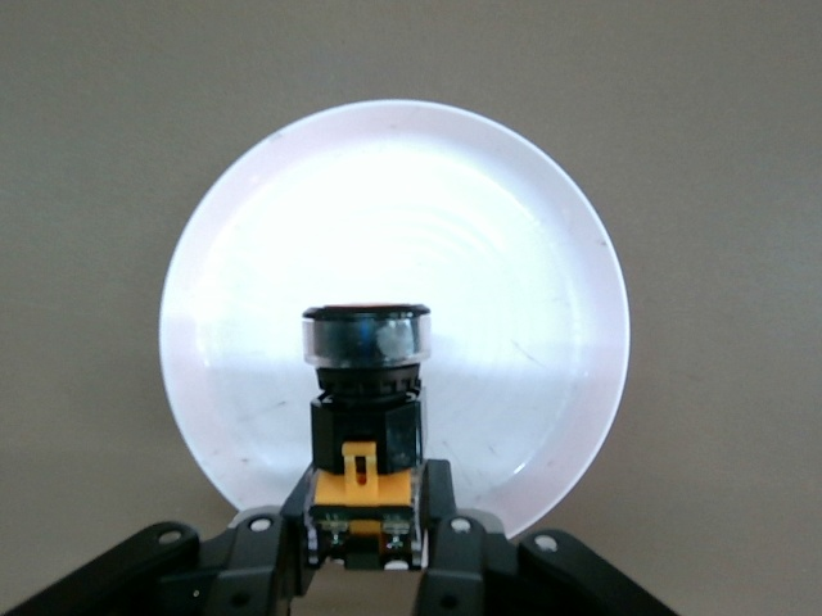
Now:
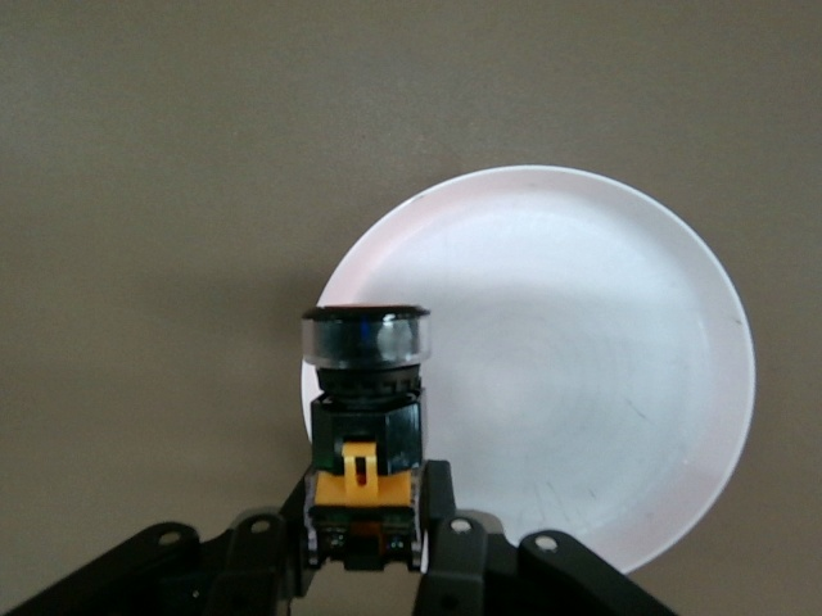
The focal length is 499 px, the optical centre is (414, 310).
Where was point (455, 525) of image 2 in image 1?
on the gripper
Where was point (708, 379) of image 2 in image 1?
[588, 312]
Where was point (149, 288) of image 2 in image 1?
out of view
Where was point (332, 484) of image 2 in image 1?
moved
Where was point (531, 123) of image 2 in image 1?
[391, 75]
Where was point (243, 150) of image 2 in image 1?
[95, 110]
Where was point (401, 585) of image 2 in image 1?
hidden
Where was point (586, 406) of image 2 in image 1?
[474, 354]
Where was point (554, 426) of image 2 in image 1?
[443, 379]
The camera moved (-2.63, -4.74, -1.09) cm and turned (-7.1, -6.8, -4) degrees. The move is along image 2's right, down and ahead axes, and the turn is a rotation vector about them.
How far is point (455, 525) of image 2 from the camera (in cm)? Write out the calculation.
In image 1: it moves with the camera, so can't triangulate
Depth by eye ≈ 11.7 cm
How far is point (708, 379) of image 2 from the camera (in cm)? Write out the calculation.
In image 1: (588, 312)
Lens distortion: small
Corrected for the turn = (588, 312) rotated by (7.1, 6.8, 4) degrees = (661, 263)
Parallax in y = 263 - 379 = -116 px
Pixels from centre = 263 - 310 = -47 px
Depth = (focal length * move down - pixels from centre * move ahead) / parallax = (499 * (-4.74) - (-47) * (-1.09)) / (-116) = (-2365.26 - 51.23) / (-116) = -2416.49 / (-116) = 20.8 cm
